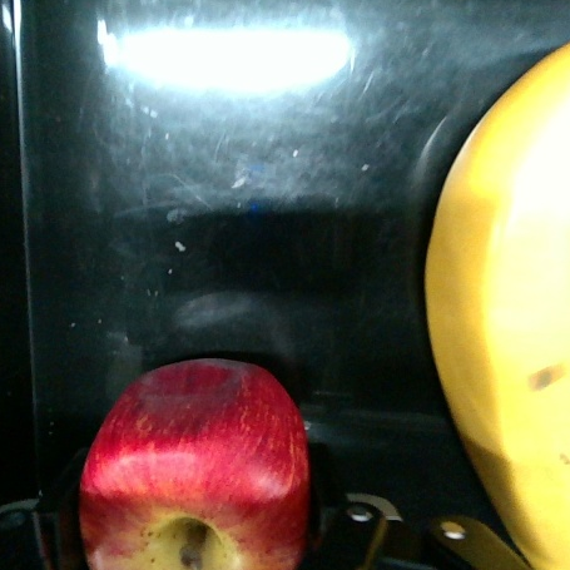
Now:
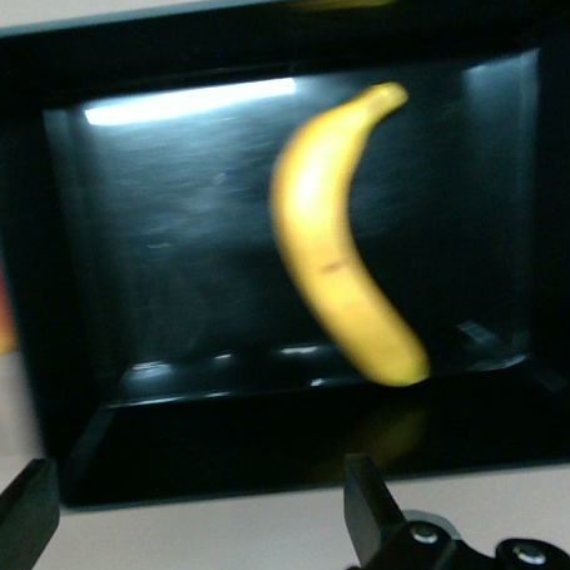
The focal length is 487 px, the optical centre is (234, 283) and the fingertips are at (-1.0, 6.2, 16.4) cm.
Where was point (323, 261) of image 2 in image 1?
[540, 364]
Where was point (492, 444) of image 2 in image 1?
out of view
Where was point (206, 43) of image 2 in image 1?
out of view
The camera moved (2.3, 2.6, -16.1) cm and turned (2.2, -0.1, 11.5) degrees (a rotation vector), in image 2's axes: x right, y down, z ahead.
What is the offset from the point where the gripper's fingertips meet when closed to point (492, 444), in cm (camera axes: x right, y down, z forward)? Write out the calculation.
Match in image 1: out of view, so can't triangulate
Depth by eye: about 26.5 cm
Right of the camera: about 14.2 cm
Down from the camera: about 8.8 cm
From the fingertips = (right, down, depth) - fingertips = (14.2, 8.8, 26.5) - (-1.0, 6.2, 16.4) = (15.2, 2.6, 10.1) cm
If I closed now, would that point be between the fingertips? no
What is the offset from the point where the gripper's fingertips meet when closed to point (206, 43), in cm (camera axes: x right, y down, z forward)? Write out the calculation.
Match in image 1: out of view, so can't triangulate
Depth by eye: about 24.9 cm
Right of the camera = (x - centre x) * depth / focal length = (206 - 234) * 24.9 / 487 = -1.4 cm
Down from the camera = (y - centre y) * depth / focal length = (43 - 283) * 24.9 / 487 = -12.3 cm
From the fingertips = (right, down, depth) - fingertips = (-1.4, -12.3, 24.9) - (-1.0, 6.2, 16.4) = (-0.4, -18.5, 8.5) cm
If I closed now, would that point be between the fingertips? no
